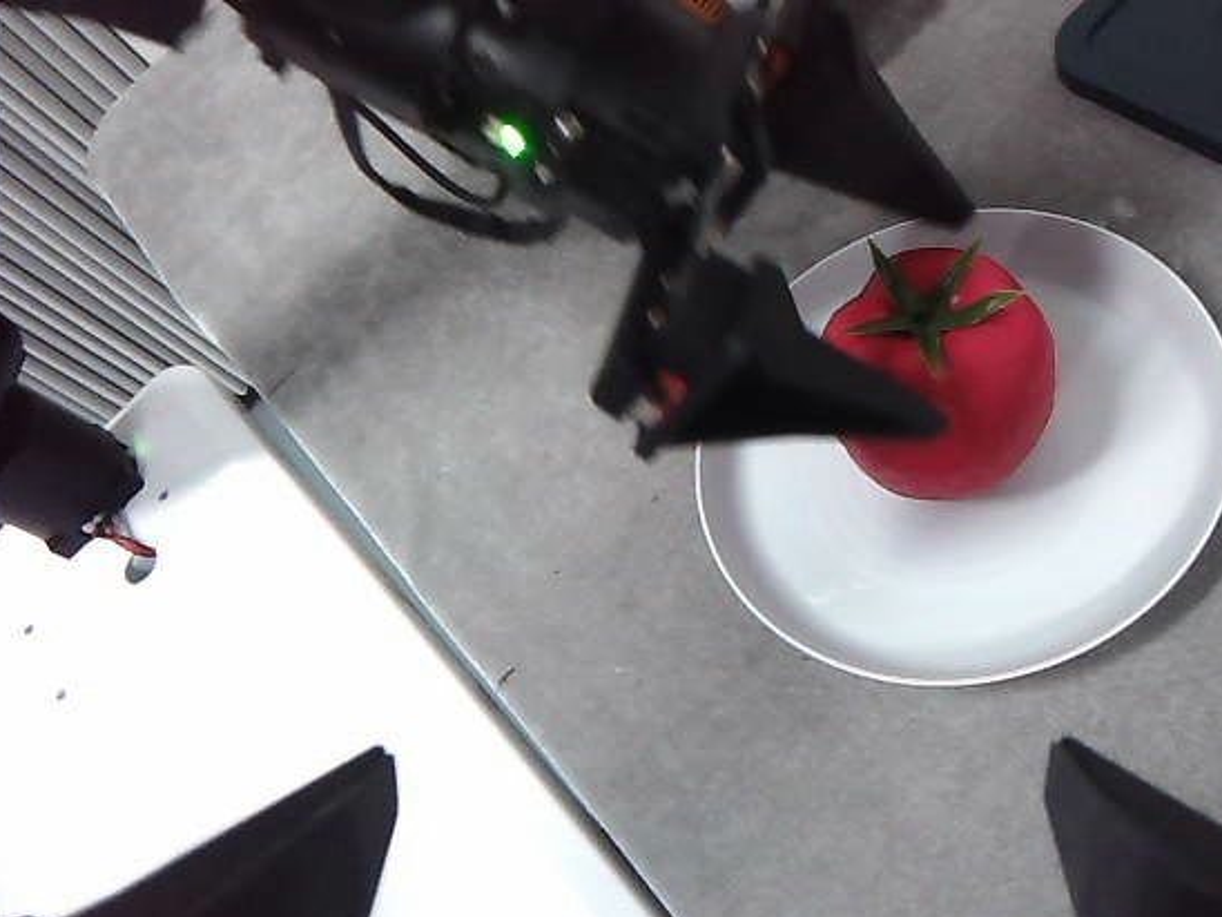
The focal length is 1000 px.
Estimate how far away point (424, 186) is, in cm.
53.4
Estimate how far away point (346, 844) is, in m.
0.107
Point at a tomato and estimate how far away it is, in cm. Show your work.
Position in the image: (944, 322)
Opposite edges: (936, 249), (942, 499)
Size in the image = √((942 - 936)² + (499 - 249)²) = 250 px
Real size ≈ 8.1 cm
Distance = focal length × real size / size in the image = 1000 × 8.1 / 250 = 32.4 cm
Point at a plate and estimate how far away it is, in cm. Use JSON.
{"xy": [995, 585], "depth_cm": 34.2}
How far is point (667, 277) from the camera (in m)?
0.276
